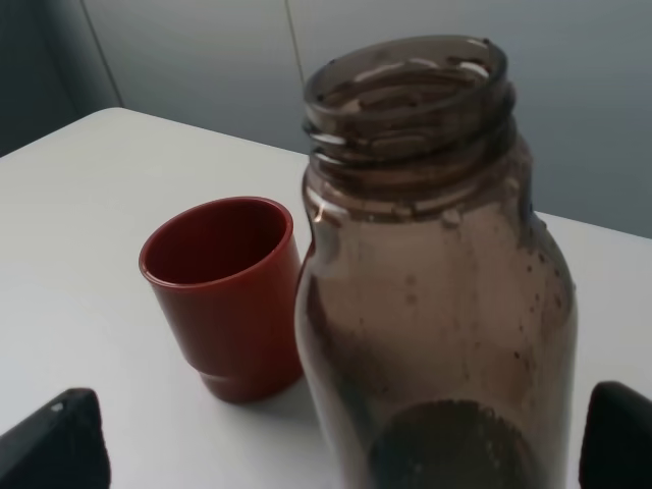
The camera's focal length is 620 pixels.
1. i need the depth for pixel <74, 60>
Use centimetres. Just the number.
105.8
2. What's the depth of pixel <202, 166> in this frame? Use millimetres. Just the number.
596
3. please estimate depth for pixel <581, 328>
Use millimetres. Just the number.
355
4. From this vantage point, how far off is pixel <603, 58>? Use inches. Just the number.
19.8
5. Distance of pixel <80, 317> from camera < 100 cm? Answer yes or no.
Yes
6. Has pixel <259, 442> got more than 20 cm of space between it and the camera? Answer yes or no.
Yes
